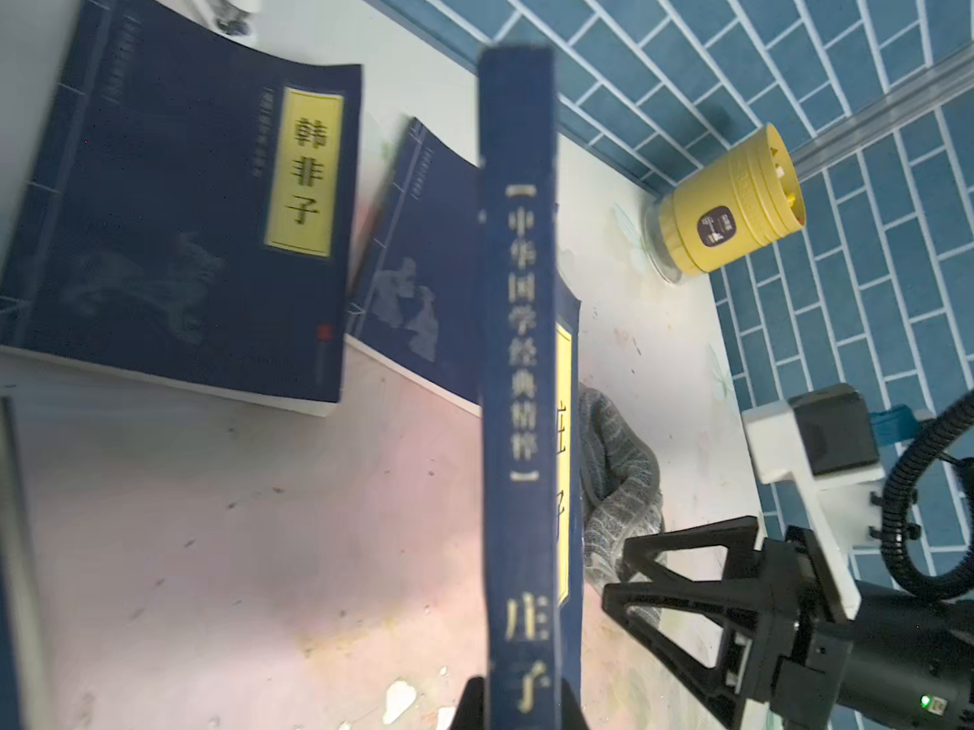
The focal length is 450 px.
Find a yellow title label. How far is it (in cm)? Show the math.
Pixel: (303, 184)
Edge pixels: (297, 251), (315, 93)
Span in pixels = √((315 - 297)² + (251 - 93)²) = 159 px
Physical span ≈ 8.8 cm
Depth = focal length × physical span / span in pixels = 450 × 8.8 / 159 = 24.9 cm
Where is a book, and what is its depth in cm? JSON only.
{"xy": [175, 275], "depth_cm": 20.7}
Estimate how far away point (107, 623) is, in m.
0.177
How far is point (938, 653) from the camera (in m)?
0.188
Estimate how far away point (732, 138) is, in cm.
60.3
